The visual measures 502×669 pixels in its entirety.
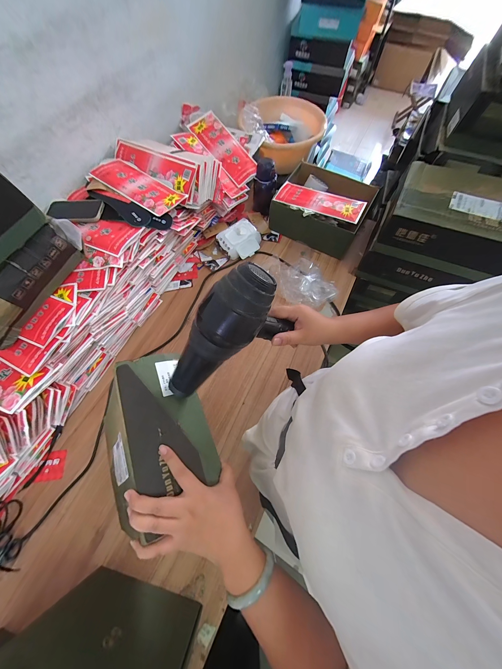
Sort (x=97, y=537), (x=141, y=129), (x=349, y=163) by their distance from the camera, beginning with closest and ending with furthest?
(x=97, y=537) → (x=141, y=129) → (x=349, y=163)

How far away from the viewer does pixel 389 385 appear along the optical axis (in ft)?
0.749

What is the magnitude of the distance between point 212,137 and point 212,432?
3.396 ft

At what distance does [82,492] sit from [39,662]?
1.039 feet

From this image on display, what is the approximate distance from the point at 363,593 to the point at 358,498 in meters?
0.057

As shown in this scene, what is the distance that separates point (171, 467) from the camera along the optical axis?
32.4 centimetres

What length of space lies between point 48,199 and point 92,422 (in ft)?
2.128

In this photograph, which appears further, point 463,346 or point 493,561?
point 463,346

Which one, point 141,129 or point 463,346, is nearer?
point 463,346

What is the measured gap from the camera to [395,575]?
153 mm

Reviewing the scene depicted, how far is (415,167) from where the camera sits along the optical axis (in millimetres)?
659

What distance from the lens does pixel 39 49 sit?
52.1 centimetres

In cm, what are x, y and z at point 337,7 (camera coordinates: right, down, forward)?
(40.8, -154.5, 107.3)

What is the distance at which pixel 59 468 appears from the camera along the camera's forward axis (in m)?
0.610

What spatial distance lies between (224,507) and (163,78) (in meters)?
1.402

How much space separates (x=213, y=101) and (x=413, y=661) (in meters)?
1.617

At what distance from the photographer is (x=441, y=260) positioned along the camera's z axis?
640 millimetres

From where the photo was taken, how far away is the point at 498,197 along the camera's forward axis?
2.021 feet

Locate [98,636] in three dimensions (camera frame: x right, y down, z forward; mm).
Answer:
(-246, 488, 367)

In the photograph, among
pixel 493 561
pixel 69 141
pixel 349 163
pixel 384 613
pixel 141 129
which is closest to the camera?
pixel 493 561

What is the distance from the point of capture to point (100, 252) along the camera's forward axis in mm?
601

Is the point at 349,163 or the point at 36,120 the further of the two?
the point at 349,163

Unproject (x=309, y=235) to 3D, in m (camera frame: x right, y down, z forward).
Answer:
(0.218, -0.370, 0.846)
